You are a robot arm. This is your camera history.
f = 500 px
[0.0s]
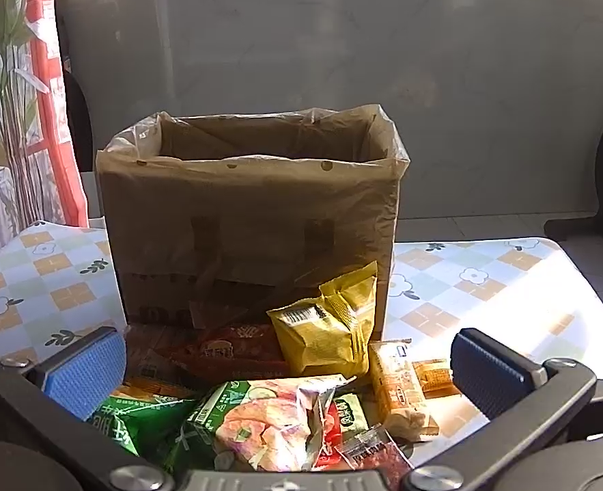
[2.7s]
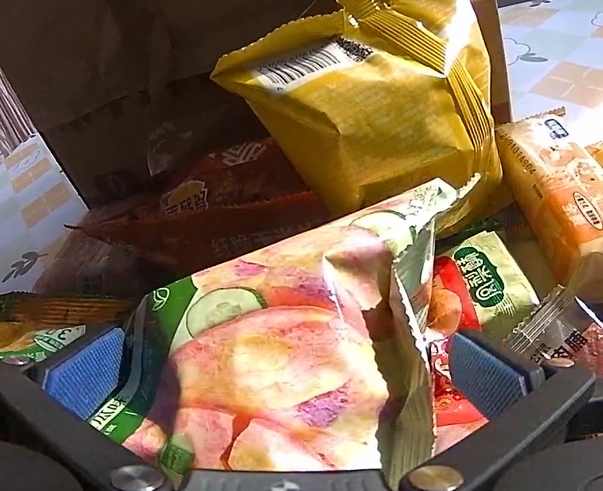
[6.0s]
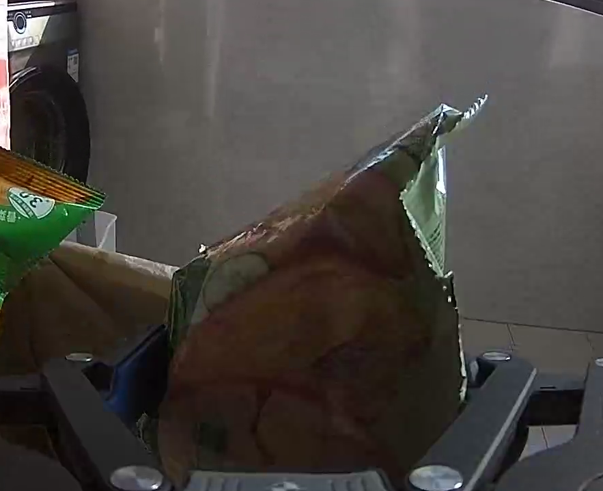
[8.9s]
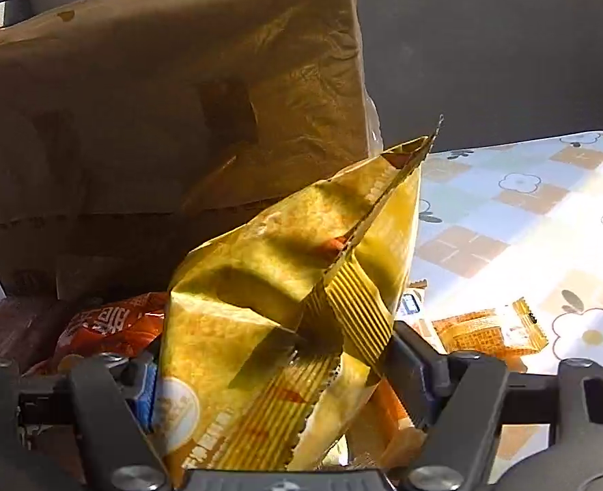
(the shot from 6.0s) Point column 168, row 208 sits 149 centimeters from the camera.
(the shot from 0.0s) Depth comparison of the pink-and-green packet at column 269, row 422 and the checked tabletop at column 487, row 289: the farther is the checked tabletop.
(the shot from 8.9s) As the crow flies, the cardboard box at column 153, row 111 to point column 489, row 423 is 24 centimeters.
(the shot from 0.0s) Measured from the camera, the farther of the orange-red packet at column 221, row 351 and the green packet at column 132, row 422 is the orange-red packet.
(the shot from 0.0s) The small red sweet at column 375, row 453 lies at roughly 42 centimeters from the camera.
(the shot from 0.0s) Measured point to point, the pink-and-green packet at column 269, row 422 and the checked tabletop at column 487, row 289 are 43 centimeters apart.
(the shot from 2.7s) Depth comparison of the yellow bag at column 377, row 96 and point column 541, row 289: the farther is point column 541, row 289.
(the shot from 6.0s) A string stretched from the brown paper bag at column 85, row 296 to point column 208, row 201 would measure 118 centimeters.
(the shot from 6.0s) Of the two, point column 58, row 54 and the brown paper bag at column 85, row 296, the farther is point column 58, row 54.
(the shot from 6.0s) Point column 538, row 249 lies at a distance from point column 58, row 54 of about 146 centimeters.
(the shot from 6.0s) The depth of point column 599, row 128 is 123 centimeters.
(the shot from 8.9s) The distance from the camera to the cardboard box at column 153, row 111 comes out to 27 centimeters.
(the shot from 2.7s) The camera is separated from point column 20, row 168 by 57 centimeters.
